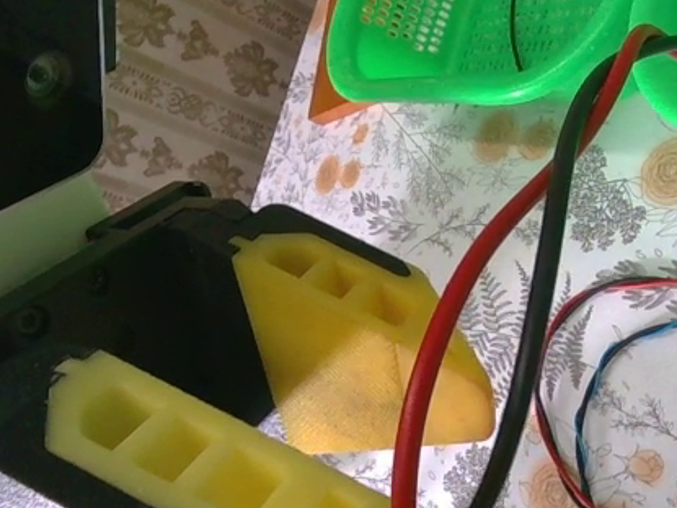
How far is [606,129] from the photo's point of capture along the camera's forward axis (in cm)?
38.6

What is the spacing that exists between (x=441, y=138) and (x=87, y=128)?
1.362ft

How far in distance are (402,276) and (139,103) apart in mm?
689

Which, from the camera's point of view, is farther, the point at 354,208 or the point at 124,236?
the point at 354,208

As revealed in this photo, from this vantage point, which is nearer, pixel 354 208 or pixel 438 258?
pixel 438 258

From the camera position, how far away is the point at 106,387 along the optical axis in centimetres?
10.5

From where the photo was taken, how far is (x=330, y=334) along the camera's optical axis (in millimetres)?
133

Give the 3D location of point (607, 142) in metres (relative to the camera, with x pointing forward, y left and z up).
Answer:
(0.382, -0.165, 0.068)

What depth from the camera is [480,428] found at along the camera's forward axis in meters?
0.123

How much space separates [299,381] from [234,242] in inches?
1.36

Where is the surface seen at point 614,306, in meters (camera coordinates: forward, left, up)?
(0.349, -0.157, -0.030)

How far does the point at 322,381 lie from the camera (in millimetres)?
141

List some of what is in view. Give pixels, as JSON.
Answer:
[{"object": "black cable", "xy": [539, 320]}, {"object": "thick red cable", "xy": [433, 353]}]

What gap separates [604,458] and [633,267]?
4.24 inches

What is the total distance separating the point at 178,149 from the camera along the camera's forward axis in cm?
79.2

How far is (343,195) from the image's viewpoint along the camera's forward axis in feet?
1.993

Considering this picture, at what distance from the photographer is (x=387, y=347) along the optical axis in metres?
0.125

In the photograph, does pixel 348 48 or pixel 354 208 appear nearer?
pixel 348 48
